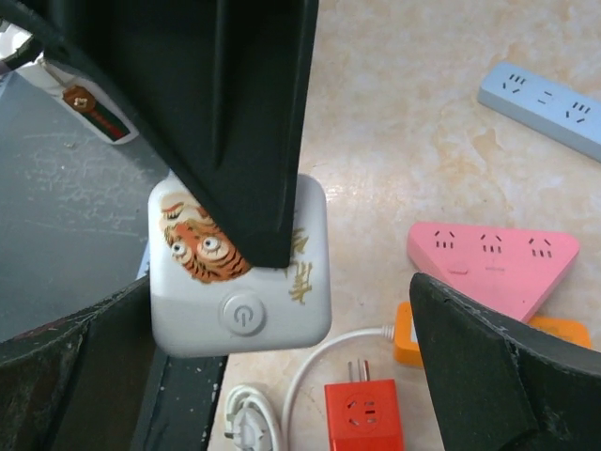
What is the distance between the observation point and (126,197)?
0.518 meters

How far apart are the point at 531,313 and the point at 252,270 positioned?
30.1cm

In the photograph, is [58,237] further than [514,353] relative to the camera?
Yes

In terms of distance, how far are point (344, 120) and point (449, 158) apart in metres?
0.133

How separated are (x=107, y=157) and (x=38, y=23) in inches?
19.61

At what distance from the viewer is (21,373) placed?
0.071 metres

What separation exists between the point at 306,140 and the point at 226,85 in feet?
1.305

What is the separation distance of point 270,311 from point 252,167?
44mm

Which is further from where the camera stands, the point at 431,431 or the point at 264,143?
the point at 431,431

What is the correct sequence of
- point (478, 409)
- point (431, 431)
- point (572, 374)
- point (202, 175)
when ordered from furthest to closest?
point (431, 431) → point (202, 175) → point (478, 409) → point (572, 374)

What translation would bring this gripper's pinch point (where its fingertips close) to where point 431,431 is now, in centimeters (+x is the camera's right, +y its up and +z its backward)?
(12.4, -16.6, -21.7)

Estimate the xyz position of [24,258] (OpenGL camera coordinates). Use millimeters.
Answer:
(-355, -43, -516)

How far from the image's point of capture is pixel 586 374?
6.5cm

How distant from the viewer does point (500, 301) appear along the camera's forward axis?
13.26 inches

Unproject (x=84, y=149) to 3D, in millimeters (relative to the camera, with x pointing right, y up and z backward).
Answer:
(-302, 105, -561)

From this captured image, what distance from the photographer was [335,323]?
418 mm

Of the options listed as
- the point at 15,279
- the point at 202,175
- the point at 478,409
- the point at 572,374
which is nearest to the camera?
the point at 572,374

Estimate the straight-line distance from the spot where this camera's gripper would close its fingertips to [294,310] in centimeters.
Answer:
2.2

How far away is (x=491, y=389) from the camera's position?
0.293ft

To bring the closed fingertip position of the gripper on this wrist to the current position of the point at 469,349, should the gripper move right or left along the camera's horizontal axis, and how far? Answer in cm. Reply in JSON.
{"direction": "right", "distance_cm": 4.7}

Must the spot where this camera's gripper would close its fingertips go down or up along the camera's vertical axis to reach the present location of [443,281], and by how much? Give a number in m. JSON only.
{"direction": "down", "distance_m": 0.029}

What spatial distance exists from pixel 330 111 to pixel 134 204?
0.273 metres

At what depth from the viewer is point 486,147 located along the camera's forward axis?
17.75 inches

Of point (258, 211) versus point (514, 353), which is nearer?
point (514, 353)

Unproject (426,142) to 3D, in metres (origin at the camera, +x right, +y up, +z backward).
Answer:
(0.145, 0.096, -0.468)

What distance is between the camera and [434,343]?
12.4 centimetres

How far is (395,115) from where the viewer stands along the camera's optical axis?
48.9cm
